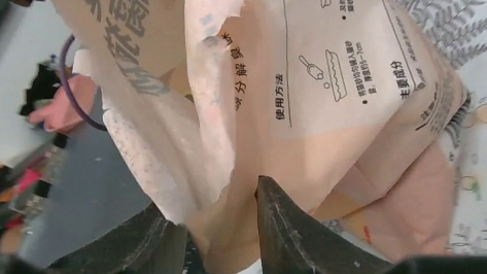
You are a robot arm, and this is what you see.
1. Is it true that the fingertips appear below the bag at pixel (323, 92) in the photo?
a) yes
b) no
a)
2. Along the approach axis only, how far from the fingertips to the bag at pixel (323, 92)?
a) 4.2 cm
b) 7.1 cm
a)
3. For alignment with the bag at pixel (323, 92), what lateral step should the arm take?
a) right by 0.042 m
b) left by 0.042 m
a)
